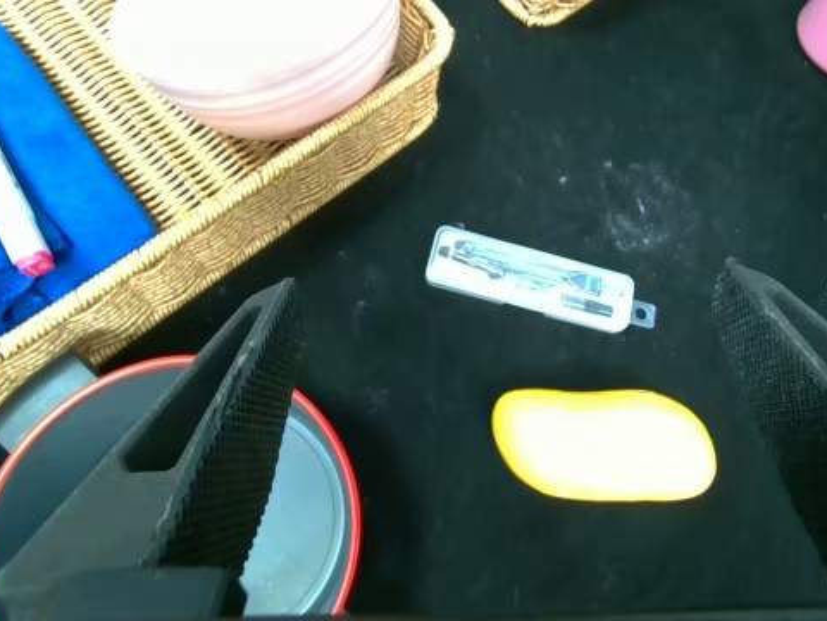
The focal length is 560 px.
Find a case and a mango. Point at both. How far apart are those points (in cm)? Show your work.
Case: pixel (529, 282), depth: about 33.4 cm
Mango: pixel (605, 445), depth: about 27.8 cm
Difference in the image plane: about 9.0 cm
Depth difference = 33.4 - 27.8 = 5.6 cm
Straight-line distance = sqrt(difference in the image plane^2 + depth difference^2) = sqrt(9.0^2 + 5.6^2) = 10.6 cm
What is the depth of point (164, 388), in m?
0.247
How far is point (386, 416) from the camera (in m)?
0.308
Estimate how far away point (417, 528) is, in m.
0.294
